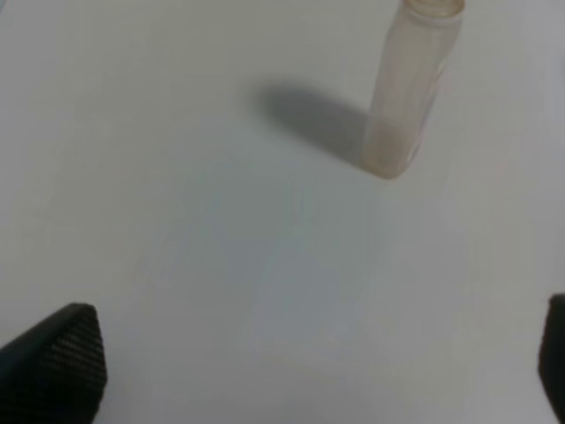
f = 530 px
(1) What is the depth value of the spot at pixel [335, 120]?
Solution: About 50.8 centimeters.
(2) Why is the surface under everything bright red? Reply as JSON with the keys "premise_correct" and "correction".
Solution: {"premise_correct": false, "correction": "The surface is not bright red; it is a pale grey or whitish colour."}
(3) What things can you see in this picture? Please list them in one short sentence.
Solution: I can see a clear bottle-like container, its shadow, a pale flat surface and two dark gripper fingers.
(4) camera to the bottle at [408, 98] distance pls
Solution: About 39.9 centimeters.
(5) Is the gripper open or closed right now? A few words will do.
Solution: It's open.
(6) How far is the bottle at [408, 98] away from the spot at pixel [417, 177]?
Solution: About 9.4 centimeters.
